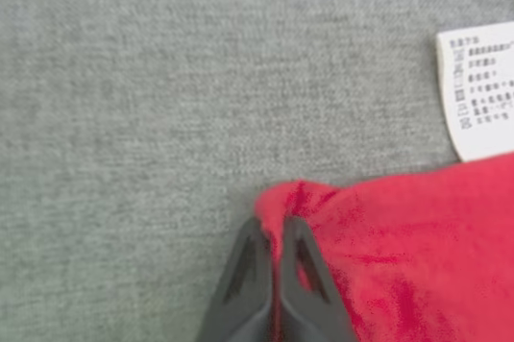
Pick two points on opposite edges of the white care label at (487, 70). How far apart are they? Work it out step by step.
Physical span ≈ 3.1 cm
Edge pixels: (477, 27), (508, 152)
Span in the image = √((508 − 477)² + (152 − 27)²) = 129 px
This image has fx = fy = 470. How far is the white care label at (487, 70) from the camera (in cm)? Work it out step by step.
Depth = focal length × physical span ÷ span in the image = 470 × 3.1 ÷ 129 = 11.3 cm
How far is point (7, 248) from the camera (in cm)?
8.7
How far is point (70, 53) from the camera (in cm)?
9.3
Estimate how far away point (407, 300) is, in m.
0.10
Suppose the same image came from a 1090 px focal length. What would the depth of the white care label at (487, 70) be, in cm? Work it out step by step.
Depth = focal length × physical span ÷ span in the image = 1090 × 3.1 ÷ 129 = 26.2 cm
